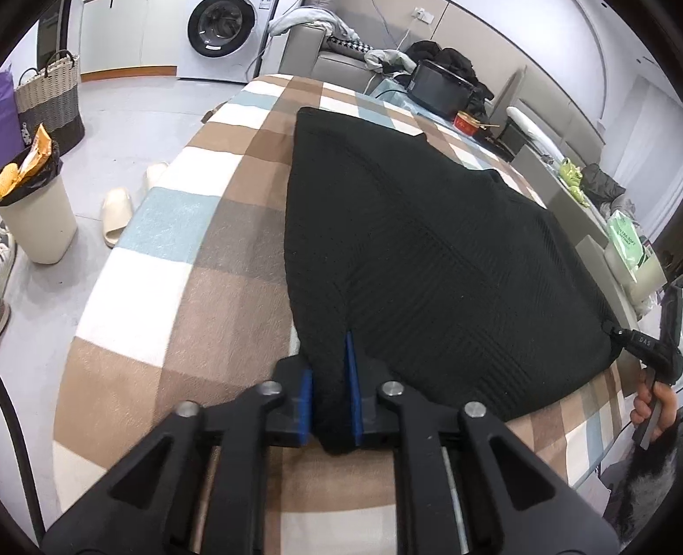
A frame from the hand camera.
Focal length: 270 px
Estimate depth: the black sweater seen at 427,263. A rough figure will do.
Answer: 178 mm
Would you say the spot at pixel 479,134 lies more than 400 mm from where the camera is? (Y/N)
Answer: Y
Range to the spot at pixel 237,195? A rough figure will do.
Answer: 192 mm
